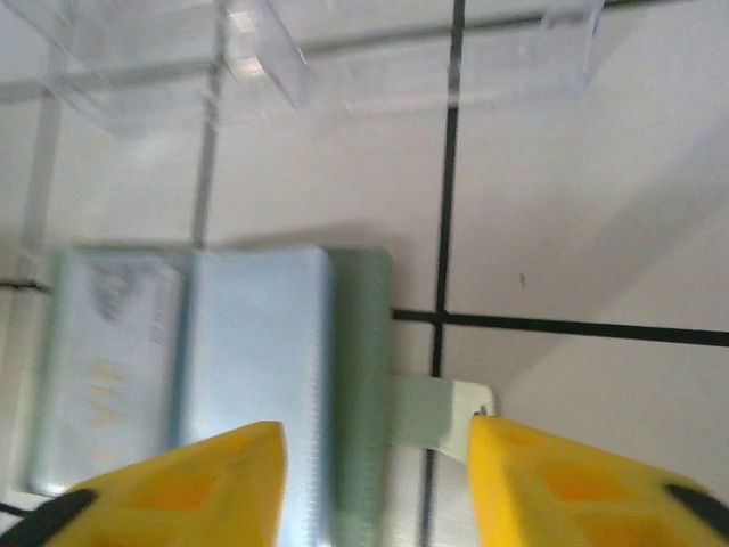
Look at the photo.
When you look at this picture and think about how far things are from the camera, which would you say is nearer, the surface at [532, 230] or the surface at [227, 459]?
The surface at [227, 459].
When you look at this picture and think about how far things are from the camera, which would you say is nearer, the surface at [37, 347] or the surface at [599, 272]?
The surface at [599, 272].
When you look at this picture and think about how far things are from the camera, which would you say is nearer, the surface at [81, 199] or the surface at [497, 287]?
The surface at [497, 287].
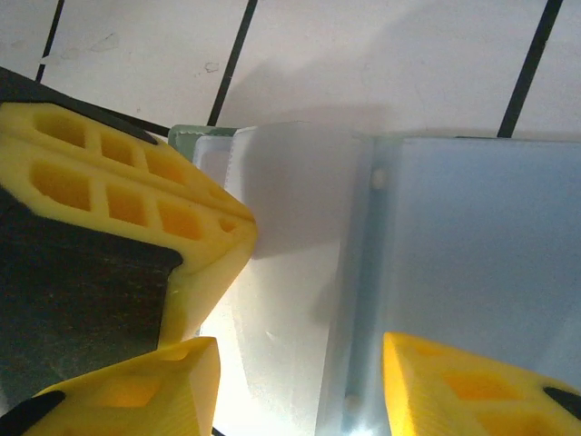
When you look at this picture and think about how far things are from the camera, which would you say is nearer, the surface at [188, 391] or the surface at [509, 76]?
The surface at [188, 391].
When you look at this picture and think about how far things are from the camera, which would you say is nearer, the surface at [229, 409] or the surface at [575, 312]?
The surface at [575, 312].
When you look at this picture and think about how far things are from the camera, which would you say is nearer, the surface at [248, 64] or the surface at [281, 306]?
The surface at [281, 306].
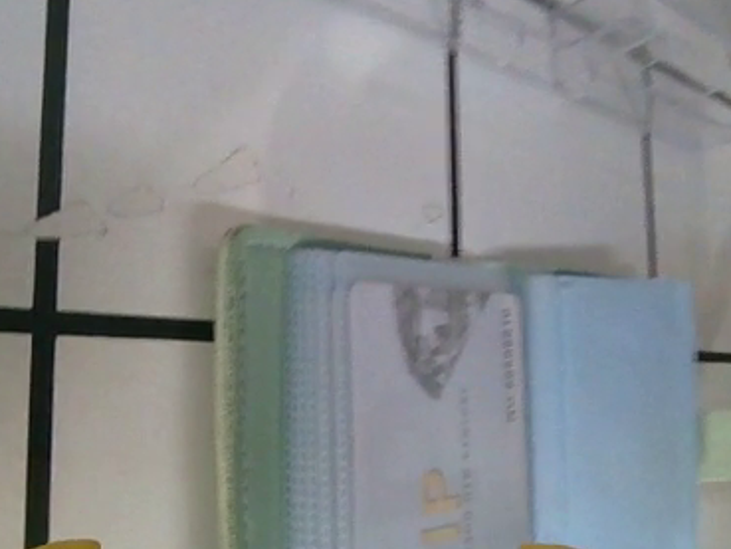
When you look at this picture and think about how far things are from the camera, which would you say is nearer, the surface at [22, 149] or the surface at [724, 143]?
The surface at [22, 149].
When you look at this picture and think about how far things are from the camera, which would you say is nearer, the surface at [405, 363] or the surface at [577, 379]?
The surface at [405, 363].
